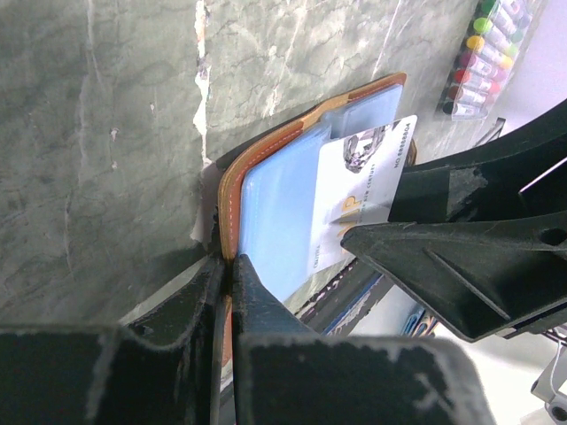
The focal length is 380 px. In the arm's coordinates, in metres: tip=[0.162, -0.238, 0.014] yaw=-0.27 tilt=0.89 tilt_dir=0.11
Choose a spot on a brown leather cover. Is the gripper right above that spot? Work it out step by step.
Brown leather cover: at (290, 130)
Going straight down, the gripper lands at: (209, 246)
Offset right in the image ~ 0.041 m
Offset up in the image ~ 0.040 m
Image right, in the arm's axes = (cos(yaw), sin(yaw)) = (cos(-0.27), sin(-0.27)) = (0.964, -0.267)
Image up, in the arm's axes = (-sin(yaw), cos(yaw)) = (0.267, 0.964)
Move = offset right * image right + offset up * image up = 0.041 * (0.964, -0.267) + 0.040 * (0.267, 0.964) = (0.050, 0.028) m
Target = tip + move = (0.162, -0.238) + (0.050, 0.028) = (0.212, -0.210) m
Distance to move = sqrt(0.050**2 + 0.028**2) = 0.057 m
Lined up (within 0.02 m)? 0.057 >= 0.02, so no
